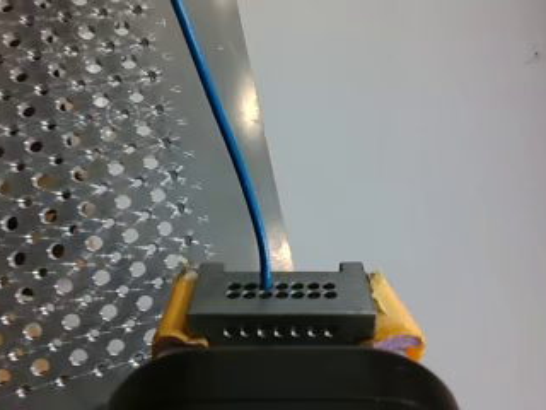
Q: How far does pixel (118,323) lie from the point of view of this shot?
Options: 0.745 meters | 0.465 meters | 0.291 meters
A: 0.291 meters
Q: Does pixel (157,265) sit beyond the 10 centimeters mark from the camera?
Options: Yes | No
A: Yes
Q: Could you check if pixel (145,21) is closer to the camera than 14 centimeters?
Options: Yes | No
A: No
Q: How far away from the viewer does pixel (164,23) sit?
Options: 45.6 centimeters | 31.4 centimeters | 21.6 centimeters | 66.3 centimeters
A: 31.4 centimeters
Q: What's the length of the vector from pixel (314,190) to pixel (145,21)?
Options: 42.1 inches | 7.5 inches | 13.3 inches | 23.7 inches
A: 7.5 inches
